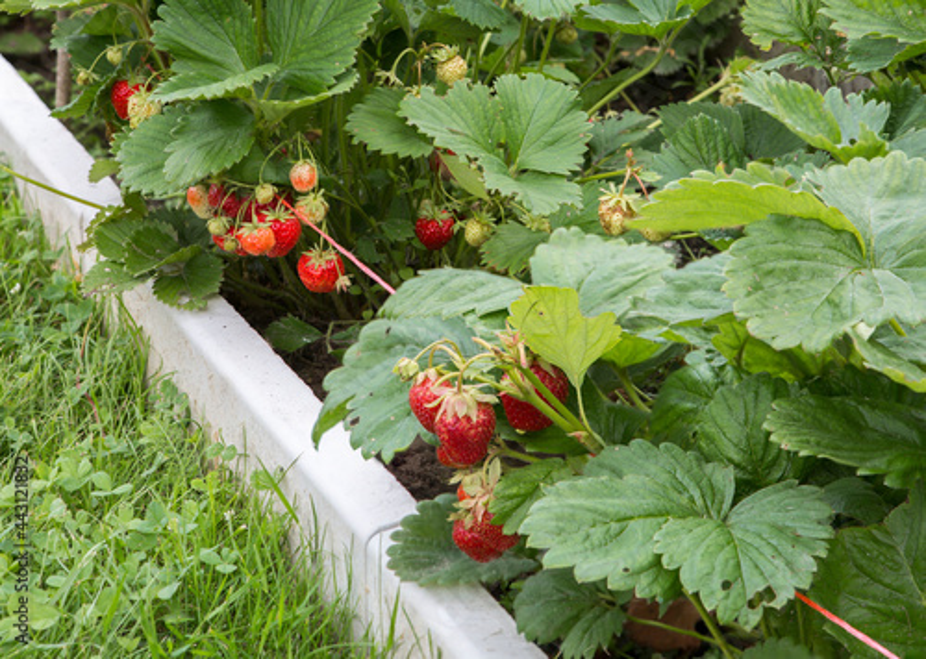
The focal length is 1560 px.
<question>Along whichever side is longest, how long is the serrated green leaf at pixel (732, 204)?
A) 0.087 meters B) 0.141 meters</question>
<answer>A</answer>
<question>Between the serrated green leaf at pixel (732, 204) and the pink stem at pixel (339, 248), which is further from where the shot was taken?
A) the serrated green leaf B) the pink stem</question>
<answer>B</answer>
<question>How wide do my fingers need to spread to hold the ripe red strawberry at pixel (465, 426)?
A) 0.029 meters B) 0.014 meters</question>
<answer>A</answer>
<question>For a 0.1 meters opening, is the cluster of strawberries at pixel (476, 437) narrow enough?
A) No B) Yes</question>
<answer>B</answer>
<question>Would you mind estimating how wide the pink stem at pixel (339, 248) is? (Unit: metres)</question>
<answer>0.003 meters</answer>
